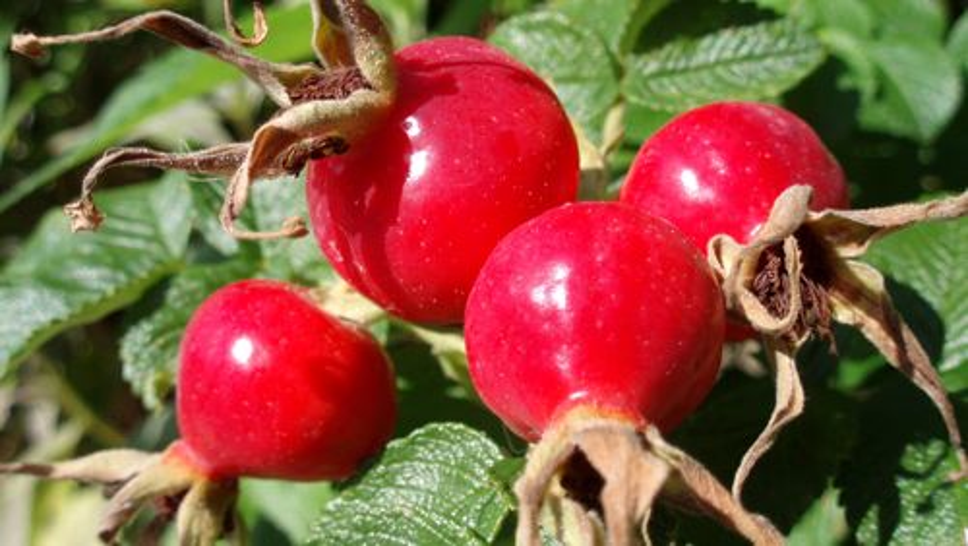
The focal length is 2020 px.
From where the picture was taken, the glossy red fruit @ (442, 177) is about 17 cm away.
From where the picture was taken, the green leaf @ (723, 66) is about 22 cm away.
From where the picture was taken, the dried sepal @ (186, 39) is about 17 cm away.
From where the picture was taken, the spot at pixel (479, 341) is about 17 cm away.
